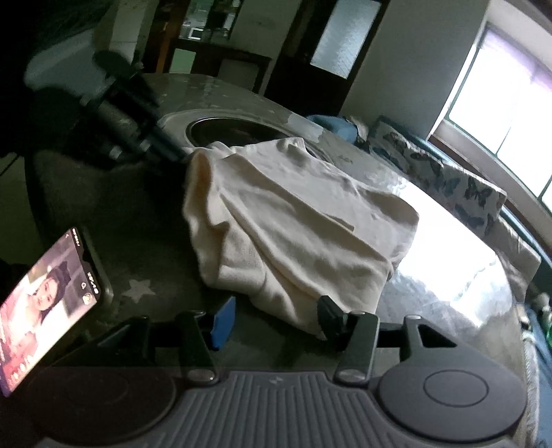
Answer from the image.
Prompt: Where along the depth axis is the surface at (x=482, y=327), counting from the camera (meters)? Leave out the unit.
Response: 0.260

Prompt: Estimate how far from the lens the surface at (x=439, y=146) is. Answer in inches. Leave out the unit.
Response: 73.1

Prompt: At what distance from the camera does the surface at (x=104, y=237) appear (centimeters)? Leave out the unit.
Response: 17.4

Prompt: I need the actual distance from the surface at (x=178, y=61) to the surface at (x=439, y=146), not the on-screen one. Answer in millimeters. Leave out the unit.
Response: 3869

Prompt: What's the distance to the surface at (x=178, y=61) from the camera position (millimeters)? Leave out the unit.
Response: 3126

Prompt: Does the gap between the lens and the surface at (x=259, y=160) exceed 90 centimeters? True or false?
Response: false

